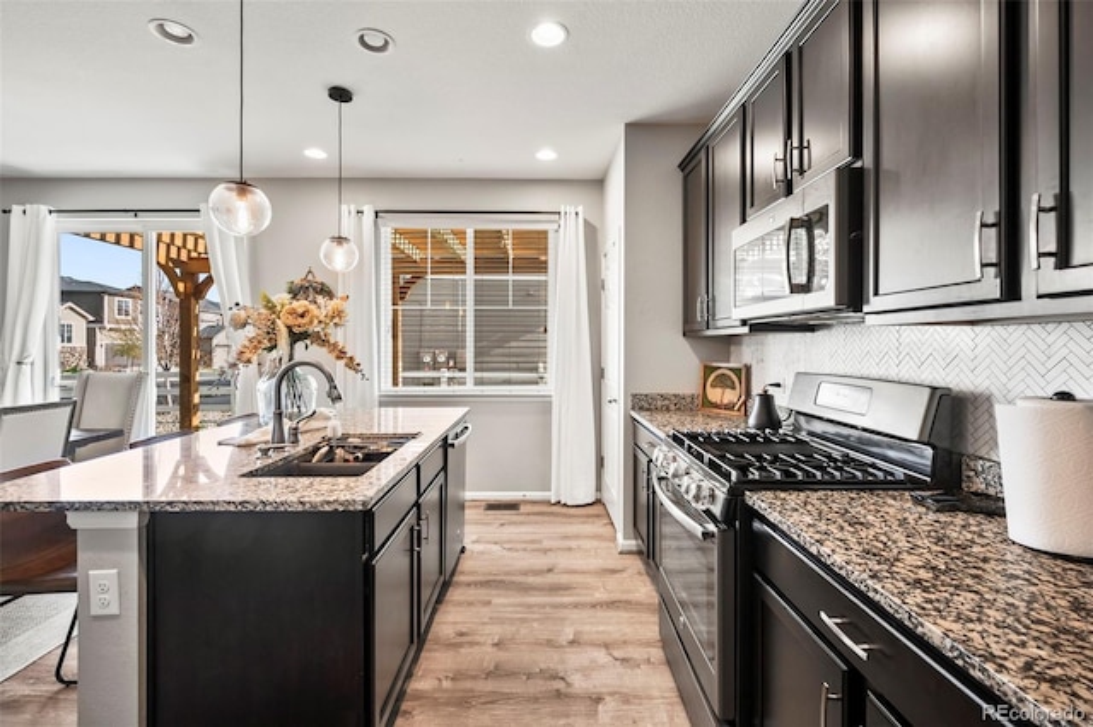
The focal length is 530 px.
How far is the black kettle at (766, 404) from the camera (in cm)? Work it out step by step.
Opposite edges: (769, 383), (769, 430)
Physical size: about 21.7 cm
Size in the image = 430 - 383 = 47 px
Distance = focal length * physical size / size in the image = 530 * 21.7 / 47 = 244.7 cm
